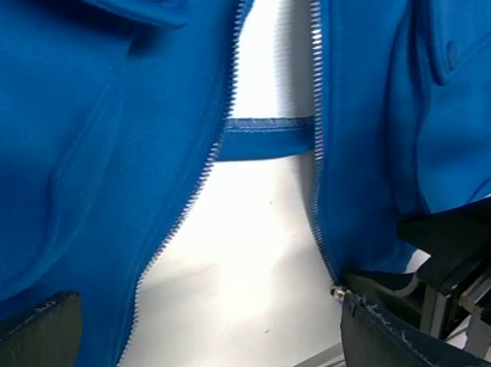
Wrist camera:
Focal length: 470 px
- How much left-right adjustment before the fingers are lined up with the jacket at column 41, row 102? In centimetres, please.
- For the jacket at column 41, row 102: 6.1 centimetres to the left.
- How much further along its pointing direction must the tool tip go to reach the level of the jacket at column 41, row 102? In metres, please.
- Approx. 0.064 metres.
